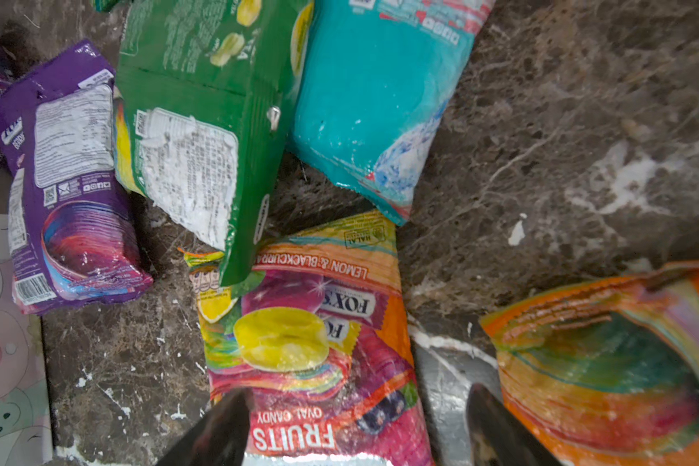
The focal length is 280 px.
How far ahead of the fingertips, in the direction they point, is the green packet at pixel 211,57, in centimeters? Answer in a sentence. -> Projected onto the approach axis, the distance from the fingertips to the green packet at pixel 211,57 comes to 8.4 centimeters.
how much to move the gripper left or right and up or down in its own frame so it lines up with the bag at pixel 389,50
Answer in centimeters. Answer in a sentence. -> Aligning the claw with the bag at pixel 389,50 in the gripper's own frame takes 1.5 centimeters right and 10.3 centimeters up.
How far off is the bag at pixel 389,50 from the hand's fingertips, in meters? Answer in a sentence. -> The bag at pixel 389,50 is located 0.128 meters from the end effector's fingertips.
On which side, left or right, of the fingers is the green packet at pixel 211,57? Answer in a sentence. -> With the gripper as reference, the green packet at pixel 211,57 sits to the left.
